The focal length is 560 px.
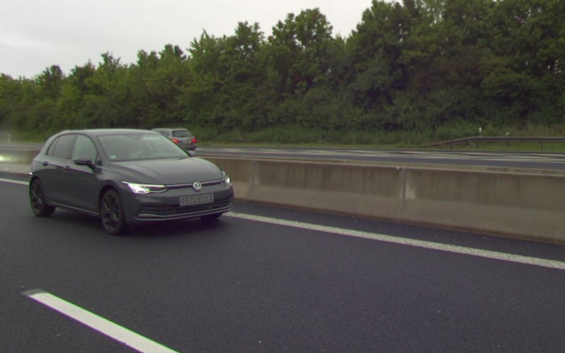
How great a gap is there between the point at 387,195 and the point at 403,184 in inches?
12.9

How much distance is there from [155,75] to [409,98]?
2946cm

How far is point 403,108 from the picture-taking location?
42401 millimetres

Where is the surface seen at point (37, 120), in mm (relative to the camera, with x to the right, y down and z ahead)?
(-33209, -7505, 79185)

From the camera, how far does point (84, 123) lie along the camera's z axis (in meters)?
70.8

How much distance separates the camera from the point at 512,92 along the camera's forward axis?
121 ft

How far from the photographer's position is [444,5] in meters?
42.5

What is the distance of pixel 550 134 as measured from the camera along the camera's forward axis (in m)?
34.7

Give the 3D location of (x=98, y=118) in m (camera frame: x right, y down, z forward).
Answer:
(-21.60, -6.76, 68.19)

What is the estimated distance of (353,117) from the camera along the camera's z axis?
45.2m

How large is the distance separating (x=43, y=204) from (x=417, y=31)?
123 feet

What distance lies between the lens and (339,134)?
4561 cm

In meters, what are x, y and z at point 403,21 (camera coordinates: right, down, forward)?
(9.99, -12.42, 44.45)

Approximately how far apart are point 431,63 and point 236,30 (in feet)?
71.5

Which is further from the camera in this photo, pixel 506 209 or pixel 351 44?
pixel 351 44

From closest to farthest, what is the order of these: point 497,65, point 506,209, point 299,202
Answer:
point 506,209
point 299,202
point 497,65

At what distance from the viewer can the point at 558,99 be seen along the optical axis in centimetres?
3539

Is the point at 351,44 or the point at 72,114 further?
the point at 72,114

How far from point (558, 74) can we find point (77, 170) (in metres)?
34.9

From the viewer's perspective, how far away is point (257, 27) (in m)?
57.7

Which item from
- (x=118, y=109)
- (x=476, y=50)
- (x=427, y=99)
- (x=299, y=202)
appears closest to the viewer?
(x=299, y=202)

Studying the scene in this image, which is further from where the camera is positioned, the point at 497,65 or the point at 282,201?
the point at 497,65

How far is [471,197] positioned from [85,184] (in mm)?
5552
